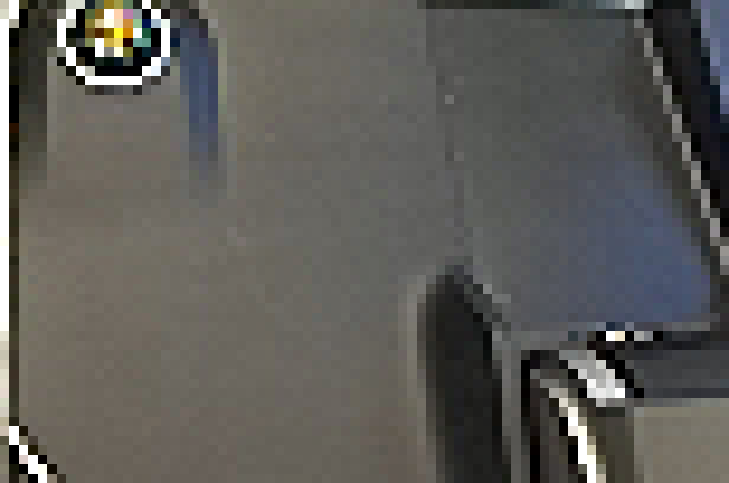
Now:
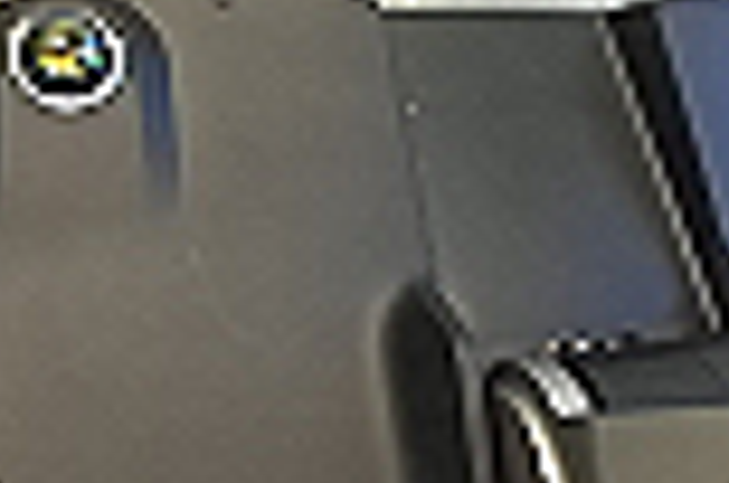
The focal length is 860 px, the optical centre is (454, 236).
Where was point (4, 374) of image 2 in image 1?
[50, 348]
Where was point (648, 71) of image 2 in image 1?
[686, 69]
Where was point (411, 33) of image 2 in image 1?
[449, 22]
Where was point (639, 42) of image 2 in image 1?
[676, 40]
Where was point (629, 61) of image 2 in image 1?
[667, 59]
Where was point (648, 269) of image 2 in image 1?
[681, 264]
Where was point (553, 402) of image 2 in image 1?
[591, 392]
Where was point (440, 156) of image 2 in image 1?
[477, 146]
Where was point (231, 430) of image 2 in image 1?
[270, 411]
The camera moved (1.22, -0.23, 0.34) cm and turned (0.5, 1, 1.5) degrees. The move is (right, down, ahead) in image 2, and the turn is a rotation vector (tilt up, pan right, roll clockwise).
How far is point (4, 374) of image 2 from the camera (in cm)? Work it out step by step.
In image 1: (50, 348)
Lens distortion: small
With the camera's turn undone = (50, 348) rotated by (-0.5, -1, -1.5) degrees = (34, 367)
Disparity in x = 34 − 4 = 30 px
Pixels from centre = 34 − 454 = -420 px
Depth = (focal length × move right − pixels from centre × move ahead) ÷ disparity = (860 × 1.22 − (-420) × 0.34) ÷ 30 = (1049.2 − (-142.8)) ÷ 30 = 1192 ÷ 30 = 39.7 cm
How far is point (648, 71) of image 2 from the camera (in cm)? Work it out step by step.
In image 1: (686, 69)
Lens distortion: small
With the camera's turn undone = (686, 69) rotated by (-0.5, -1, -1.5) degrees = (665, 72)
Disparity in x = 665 − 648 = 17 px
Pixels from centre = 665 − 454 = 211 px
Depth = (focal length × move right − pixels from centre × move ahead) ÷ disparity = (860 × 1.22 − 211 × 0.34) ÷ 17 = (1049.2 − 71.74) ÷ 17 = 977.46 ÷ 17 = 57.5 cm
